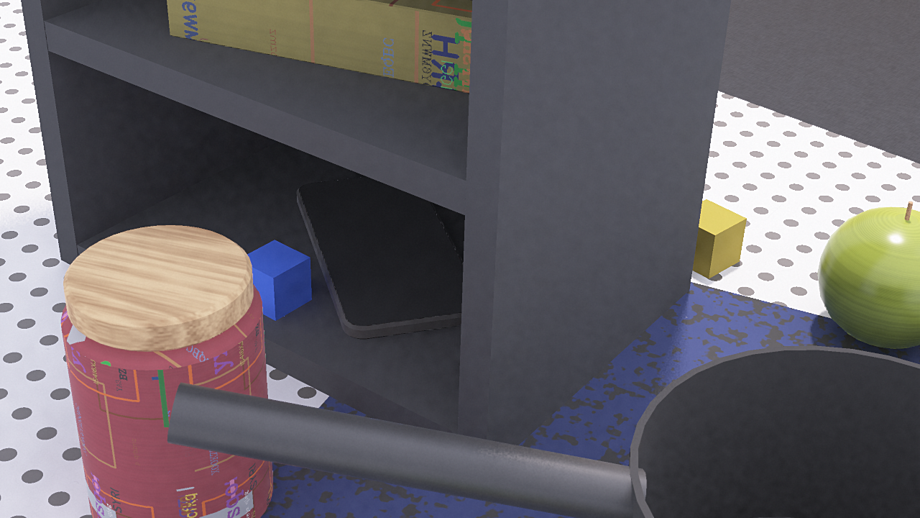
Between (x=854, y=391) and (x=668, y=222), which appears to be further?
(x=668, y=222)

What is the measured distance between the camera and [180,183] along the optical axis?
0.809 meters

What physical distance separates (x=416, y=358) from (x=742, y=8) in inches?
114.09

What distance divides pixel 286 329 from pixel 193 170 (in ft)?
0.554

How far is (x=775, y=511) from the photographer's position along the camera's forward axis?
59.9 cm

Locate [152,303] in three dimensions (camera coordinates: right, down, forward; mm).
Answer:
(-120, 17, 518)

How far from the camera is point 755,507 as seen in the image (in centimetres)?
59.7

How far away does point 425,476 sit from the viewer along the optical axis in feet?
1.559

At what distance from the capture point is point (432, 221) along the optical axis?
77.4 cm

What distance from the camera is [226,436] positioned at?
468 millimetres

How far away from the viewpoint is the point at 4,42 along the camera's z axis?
103.6 cm

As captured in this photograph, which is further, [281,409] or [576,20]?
[576,20]

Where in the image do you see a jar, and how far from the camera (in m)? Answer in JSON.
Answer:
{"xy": [138, 360], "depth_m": 0.516}

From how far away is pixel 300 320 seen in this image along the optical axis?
69.9cm

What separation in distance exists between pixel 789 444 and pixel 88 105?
1.351 feet

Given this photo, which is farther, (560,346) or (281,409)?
(560,346)

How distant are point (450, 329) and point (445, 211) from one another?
4.81 inches

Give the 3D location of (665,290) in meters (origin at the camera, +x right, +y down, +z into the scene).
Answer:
(0.114, 0.017, 0.734)

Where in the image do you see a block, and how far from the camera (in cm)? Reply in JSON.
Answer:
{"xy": [281, 278], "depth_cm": 68.9}
